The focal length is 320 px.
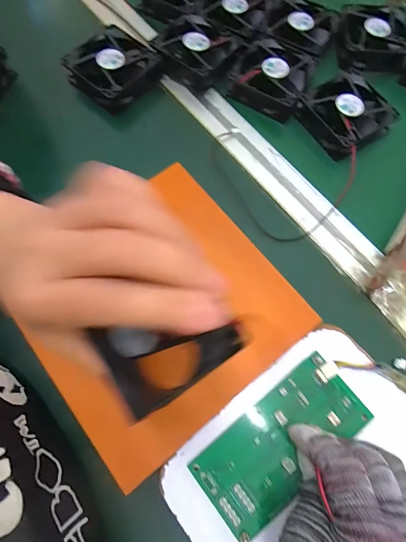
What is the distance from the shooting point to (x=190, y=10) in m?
0.388

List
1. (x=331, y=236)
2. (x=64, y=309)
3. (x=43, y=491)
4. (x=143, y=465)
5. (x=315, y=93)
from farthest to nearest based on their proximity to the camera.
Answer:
(x=315, y=93) > (x=331, y=236) > (x=143, y=465) > (x=43, y=491) > (x=64, y=309)

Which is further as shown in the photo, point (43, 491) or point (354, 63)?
point (354, 63)

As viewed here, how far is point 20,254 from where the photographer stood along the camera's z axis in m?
0.149

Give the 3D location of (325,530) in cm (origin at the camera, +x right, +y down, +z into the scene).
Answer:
(7.1, 14.9, 18.6)

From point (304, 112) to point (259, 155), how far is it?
0.281 feet

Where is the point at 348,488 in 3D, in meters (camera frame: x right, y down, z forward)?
(0.081, 0.121, 0.179)

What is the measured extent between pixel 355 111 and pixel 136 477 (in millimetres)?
397

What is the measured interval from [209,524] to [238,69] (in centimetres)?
43.2

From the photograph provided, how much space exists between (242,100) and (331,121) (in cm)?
10.0

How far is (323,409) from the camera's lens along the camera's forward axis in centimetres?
25.5

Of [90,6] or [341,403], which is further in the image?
[90,6]

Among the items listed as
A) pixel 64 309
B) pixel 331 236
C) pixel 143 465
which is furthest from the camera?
pixel 331 236

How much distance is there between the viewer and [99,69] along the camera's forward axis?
35.3 centimetres

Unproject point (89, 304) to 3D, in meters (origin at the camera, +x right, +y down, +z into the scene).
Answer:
(-0.047, 0.014, 0.135)

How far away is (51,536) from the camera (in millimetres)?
186

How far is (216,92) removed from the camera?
369 millimetres

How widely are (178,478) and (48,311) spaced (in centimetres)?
17.7

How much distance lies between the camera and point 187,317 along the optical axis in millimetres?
129

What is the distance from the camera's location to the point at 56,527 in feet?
0.631

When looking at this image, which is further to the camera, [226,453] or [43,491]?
[226,453]

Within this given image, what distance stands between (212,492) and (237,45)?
0.445 metres

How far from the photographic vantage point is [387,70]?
1.290 ft
